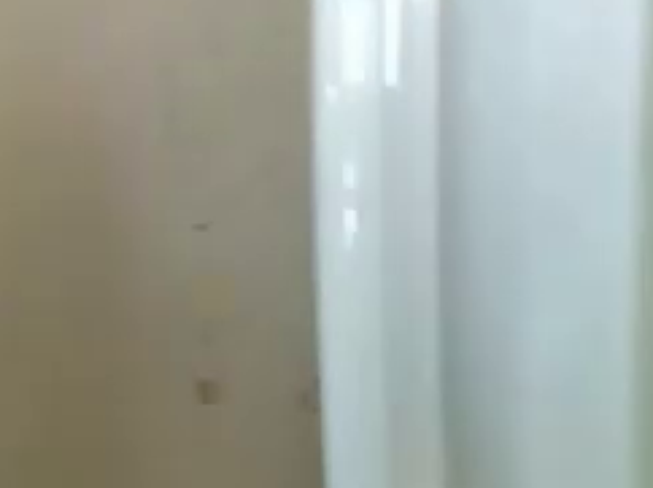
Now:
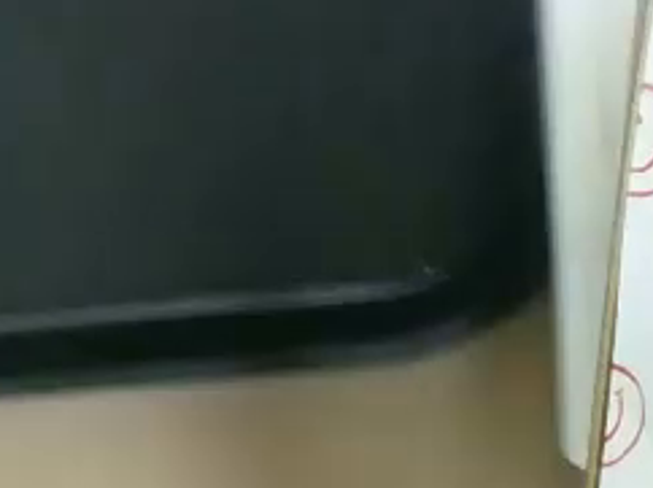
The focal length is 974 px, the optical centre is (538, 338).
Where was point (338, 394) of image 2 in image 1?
out of view
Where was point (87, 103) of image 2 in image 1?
out of view
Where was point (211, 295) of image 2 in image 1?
out of view
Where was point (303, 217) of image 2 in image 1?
out of view
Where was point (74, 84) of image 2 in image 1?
out of view
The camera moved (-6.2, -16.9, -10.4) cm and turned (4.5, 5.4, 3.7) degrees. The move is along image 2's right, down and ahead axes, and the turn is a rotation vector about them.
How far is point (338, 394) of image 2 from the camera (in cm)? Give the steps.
Match in image 1: out of view, so can't triangulate
Depth by eye ≈ 23.6 cm
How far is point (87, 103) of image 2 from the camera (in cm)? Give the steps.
Match in image 1: out of view, so can't triangulate
Depth by eye ≈ 21.4 cm
